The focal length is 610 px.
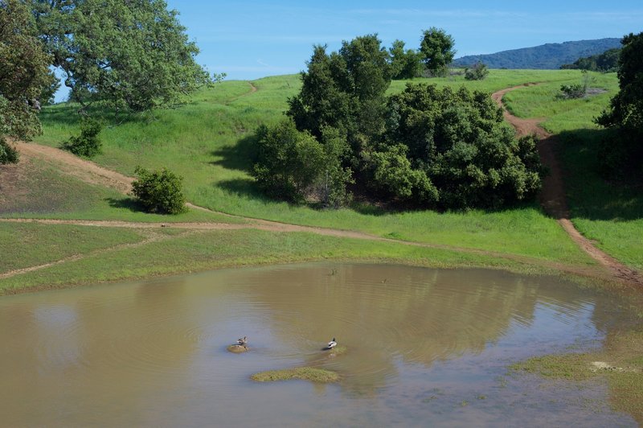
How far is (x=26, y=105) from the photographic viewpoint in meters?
31.9

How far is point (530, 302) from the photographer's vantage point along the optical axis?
2317 centimetres

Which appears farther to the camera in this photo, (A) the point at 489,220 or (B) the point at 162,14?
(B) the point at 162,14

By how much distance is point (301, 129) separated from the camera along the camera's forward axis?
144 ft

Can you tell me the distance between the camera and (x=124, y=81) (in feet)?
150

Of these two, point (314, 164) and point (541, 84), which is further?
point (541, 84)

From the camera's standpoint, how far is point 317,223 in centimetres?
3572

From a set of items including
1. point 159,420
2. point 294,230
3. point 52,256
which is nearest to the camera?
point 159,420

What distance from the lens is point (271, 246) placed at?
30734mm

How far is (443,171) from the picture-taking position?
38.8m

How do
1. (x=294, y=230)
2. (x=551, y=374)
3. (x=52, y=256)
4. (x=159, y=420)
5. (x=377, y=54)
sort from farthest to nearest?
(x=377, y=54), (x=294, y=230), (x=52, y=256), (x=551, y=374), (x=159, y=420)

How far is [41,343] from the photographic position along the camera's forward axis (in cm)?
1775

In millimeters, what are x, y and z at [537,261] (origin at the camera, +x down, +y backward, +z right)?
(2319, -29609, 10465)

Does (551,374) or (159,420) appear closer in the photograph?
(159,420)

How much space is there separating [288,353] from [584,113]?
4261cm

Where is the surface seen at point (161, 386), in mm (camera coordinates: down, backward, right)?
(4154, -14711, -3863)

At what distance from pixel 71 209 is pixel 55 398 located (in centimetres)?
2050

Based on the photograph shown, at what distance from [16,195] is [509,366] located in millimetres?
27730

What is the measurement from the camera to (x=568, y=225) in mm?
34688

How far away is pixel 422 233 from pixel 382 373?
19456 millimetres

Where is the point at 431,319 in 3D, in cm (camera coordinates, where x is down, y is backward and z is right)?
(356, -2059, 370)

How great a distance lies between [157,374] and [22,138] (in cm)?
2130

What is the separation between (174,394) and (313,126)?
30.9 meters
